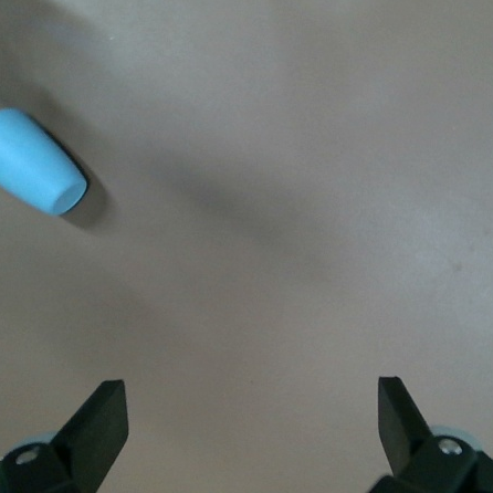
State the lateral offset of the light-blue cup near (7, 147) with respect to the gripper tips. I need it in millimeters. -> 266 mm left.
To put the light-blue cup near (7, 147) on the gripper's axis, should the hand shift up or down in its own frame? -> Up.
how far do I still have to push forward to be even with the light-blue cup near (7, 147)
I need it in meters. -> 0.29 m.
